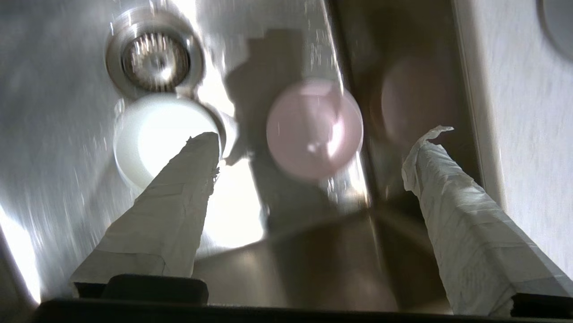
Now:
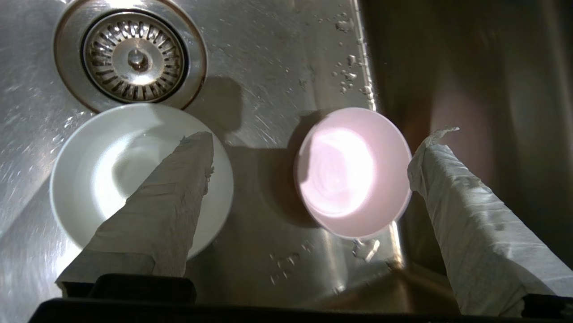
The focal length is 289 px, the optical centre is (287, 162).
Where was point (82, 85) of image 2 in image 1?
[125, 83]
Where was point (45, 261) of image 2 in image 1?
[120, 195]
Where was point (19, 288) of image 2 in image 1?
[109, 210]
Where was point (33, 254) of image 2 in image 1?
[113, 191]
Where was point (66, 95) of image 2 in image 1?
[117, 91]
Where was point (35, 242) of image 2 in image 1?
[113, 185]
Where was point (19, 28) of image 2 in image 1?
[85, 50]
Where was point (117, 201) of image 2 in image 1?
[155, 158]
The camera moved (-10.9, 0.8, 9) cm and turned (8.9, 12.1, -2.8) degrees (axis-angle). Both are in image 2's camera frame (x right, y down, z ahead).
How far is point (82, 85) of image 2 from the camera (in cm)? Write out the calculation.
In image 1: (125, 83)
Lens distortion: small
Corrected for the turn = (125, 83) rotated by (-8.9, -12.1, 2.8) degrees = (44, 111)
Disparity in x = 44 - 82 = -38 px
Pixels from centre = 44 - 287 = -243 px
Depth = (focal length * move right - pixels from centre * move ahead) / disparity = (289 * (-10.9) - (-243) * 9) / (-38) = (-3150.1 - (-2187)) / (-38) = -963.1 / (-38) = 25.3 cm
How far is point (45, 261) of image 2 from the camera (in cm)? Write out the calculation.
In image 1: (120, 195)
Lens distortion: small
Corrected for the turn = (120, 195) rotated by (-8.9, -12.1, 2.8) degrees = (15, 240)
Disparity in x = 15 - 45 = -30 px
Pixels from centre = 15 - 287 = -272 px
Depth = (focal length * move right - pixels from centre * move ahead) / disparity = (289 * (-10.9) - (-272) * 9) / (-30) = (-3150.1 - (-2448)) / (-30) = -702.1 / (-30) = 23.4 cm
